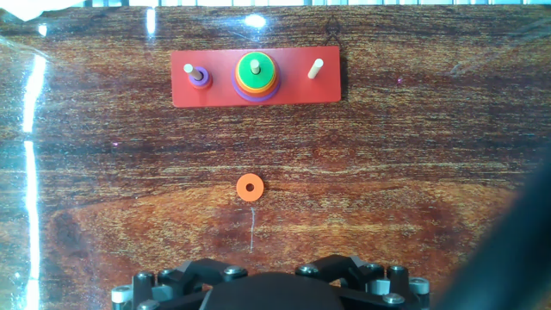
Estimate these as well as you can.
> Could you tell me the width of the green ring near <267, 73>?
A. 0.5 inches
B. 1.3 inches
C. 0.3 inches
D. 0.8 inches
B
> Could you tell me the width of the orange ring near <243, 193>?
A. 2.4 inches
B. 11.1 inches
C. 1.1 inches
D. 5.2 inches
C
